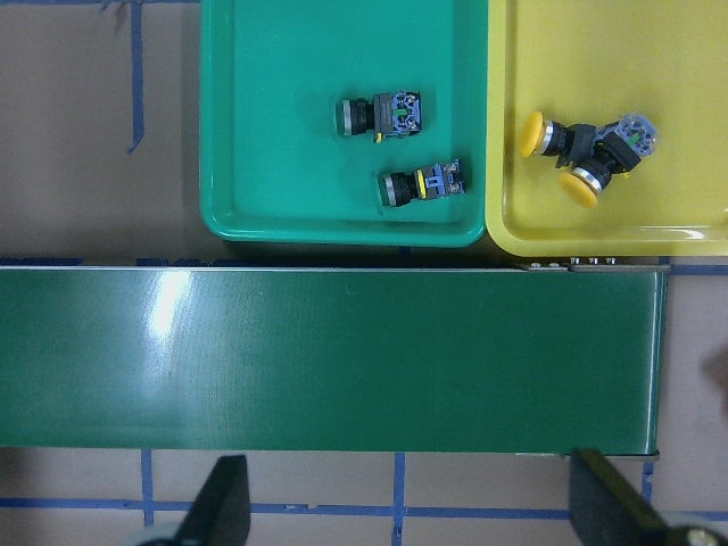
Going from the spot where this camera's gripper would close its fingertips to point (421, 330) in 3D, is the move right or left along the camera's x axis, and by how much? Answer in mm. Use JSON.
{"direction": "right", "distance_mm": 32}

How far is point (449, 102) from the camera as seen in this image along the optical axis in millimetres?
473

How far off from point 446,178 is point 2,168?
0.41 metres

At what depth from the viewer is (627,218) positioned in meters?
0.48

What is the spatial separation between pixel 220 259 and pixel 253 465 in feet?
0.66

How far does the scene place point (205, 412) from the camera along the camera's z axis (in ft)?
1.42

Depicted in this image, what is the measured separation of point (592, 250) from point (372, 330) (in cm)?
20.0

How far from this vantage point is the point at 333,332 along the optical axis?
424 mm

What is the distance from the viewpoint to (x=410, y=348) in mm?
424

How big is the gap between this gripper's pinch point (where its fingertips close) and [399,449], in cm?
28.6

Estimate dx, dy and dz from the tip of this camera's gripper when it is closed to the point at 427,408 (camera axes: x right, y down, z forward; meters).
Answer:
(0.037, 0.052, 0.269)

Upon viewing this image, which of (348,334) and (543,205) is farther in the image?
(543,205)

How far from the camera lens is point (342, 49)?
18.46 inches

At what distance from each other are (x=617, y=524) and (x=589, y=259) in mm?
350

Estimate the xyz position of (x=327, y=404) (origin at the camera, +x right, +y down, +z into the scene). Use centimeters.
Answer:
(-3.2, 10.7, 43.0)

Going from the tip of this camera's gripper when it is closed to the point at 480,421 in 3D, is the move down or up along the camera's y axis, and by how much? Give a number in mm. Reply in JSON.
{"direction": "down", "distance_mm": 63}

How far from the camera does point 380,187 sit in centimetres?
45.5

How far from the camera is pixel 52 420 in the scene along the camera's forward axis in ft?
1.43

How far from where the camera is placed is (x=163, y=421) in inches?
17.12

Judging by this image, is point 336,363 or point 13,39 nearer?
point 336,363

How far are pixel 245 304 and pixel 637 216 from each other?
35.5 centimetres

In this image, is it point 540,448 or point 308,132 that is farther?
point 308,132

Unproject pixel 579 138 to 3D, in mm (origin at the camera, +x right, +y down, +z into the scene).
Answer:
(177, -112, 439)

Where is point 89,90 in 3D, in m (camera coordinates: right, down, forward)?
(-0.251, -0.166, 0.478)

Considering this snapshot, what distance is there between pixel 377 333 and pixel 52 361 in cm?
26.6
